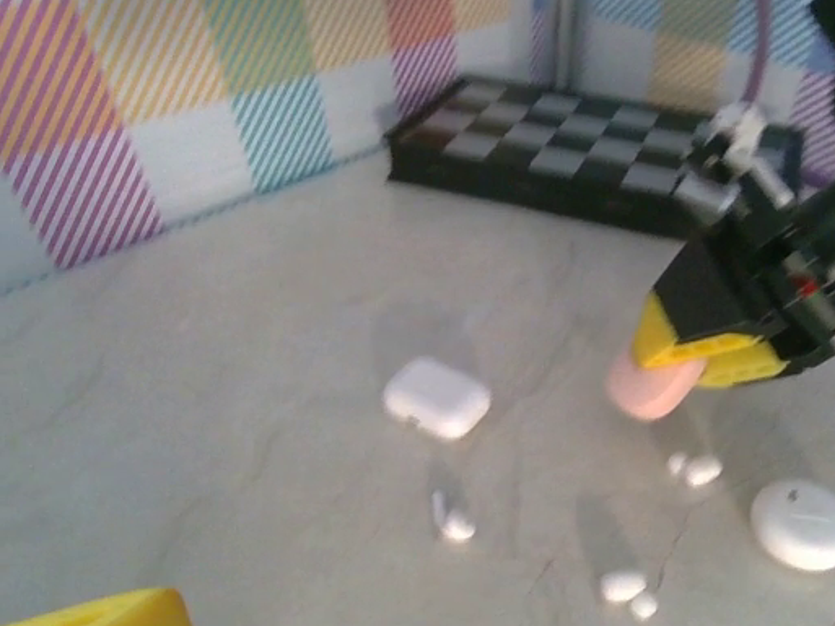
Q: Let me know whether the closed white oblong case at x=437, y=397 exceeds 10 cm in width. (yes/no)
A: no
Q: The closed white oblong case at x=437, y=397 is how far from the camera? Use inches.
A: 14.3
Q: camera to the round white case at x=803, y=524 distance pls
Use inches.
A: 12.0
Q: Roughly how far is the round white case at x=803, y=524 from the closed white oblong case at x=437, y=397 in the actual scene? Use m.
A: 0.200
